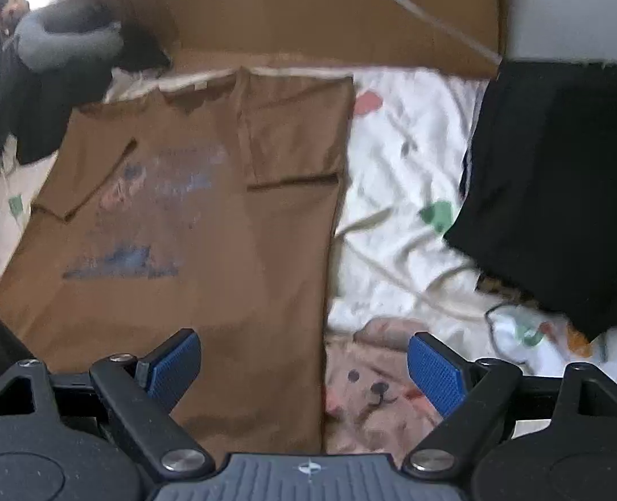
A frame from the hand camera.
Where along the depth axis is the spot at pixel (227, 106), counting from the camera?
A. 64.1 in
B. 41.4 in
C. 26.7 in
C. 26.7 in
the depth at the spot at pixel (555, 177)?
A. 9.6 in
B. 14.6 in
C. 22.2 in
B. 14.6 in
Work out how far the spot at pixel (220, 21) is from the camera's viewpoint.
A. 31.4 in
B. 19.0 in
A. 31.4 in
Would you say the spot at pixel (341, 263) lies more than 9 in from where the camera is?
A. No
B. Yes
B. Yes
